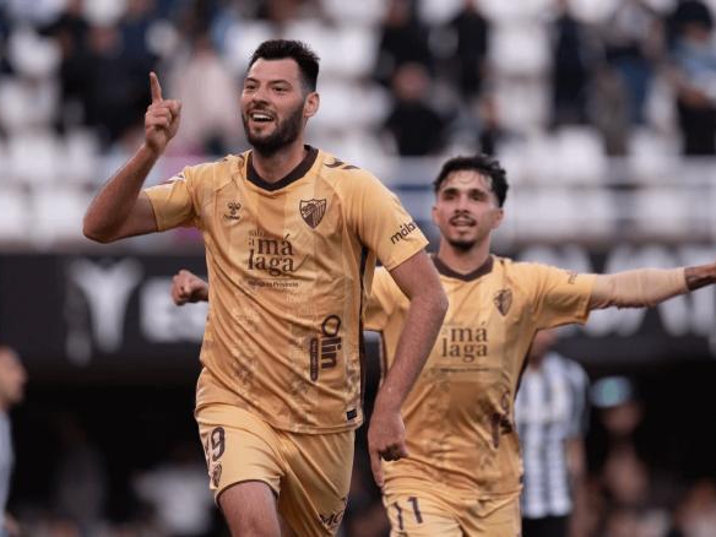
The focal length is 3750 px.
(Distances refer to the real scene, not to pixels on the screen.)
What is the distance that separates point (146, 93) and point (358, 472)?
4.53 m

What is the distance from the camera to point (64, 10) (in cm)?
3698

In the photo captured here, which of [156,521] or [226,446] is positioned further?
[156,521]

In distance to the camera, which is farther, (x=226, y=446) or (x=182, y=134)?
(x=182, y=134)

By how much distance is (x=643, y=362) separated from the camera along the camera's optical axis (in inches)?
1394

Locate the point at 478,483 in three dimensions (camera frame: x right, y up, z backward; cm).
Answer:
(59, -104, -1819)

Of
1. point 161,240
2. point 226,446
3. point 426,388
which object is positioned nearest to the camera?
point 226,446

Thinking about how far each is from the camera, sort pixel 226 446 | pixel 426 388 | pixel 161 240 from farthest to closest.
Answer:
pixel 161 240
pixel 426 388
pixel 226 446

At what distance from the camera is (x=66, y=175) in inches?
1297

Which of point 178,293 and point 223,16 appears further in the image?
point 223,16

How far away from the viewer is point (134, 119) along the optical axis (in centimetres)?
3467

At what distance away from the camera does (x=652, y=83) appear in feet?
128

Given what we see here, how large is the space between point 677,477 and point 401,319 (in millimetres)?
22919

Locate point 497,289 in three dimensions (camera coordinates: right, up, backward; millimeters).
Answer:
(683, -105, -18372)

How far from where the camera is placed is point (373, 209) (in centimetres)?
1528

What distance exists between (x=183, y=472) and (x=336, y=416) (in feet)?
76.5

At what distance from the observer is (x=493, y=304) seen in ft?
60.0

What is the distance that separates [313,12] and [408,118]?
18.5 feet

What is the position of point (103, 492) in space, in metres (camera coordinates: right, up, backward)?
(-2.66, -2.34, -39.20)

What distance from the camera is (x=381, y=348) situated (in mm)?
18203

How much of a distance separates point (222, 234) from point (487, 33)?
73.5 feet

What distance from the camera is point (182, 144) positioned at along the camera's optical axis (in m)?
34.6

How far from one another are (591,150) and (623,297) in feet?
65.4
